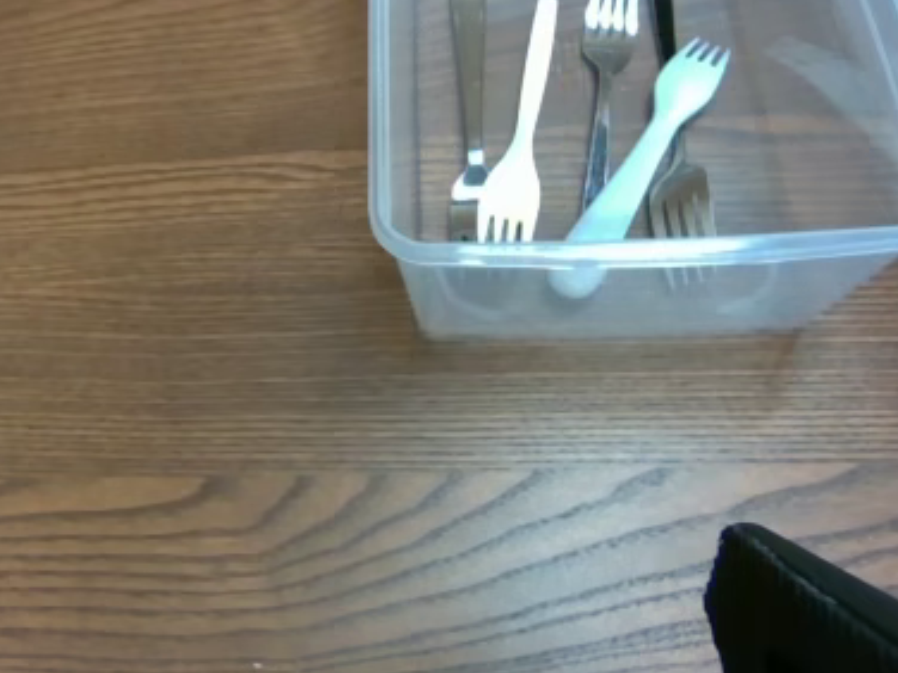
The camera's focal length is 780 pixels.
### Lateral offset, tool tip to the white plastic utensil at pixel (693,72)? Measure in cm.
Estimate: 16.6 cm right.

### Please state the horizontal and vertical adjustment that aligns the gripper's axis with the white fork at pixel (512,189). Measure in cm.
The alignment correction needed for the white fork at pixel (512,189) in the gripper's frame is 8.0 cm right and 5.0 cm down.

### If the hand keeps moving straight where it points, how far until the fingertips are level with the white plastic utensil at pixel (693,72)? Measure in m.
The white plastic utensil at pixel (693,72) is 0.296 m ahead.

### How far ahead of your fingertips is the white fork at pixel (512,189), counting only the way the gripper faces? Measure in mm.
267 mm.

